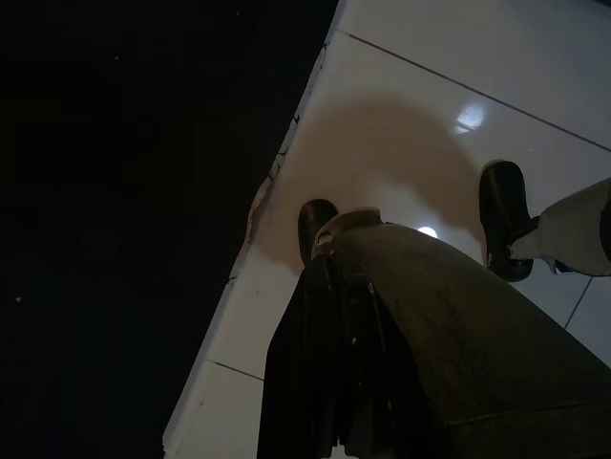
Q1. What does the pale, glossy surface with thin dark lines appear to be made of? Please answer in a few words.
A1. Glossy ceramic-like tiles

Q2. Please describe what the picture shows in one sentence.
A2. The picture shows a downward view of a person's legs and dark shoes on a glossy white tiled floor, with a large black area on the left and a dark gripper-like object at the bottom.

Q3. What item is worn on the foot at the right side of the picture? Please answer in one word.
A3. Shoe

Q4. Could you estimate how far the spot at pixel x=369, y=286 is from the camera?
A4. 8.5 centimeters

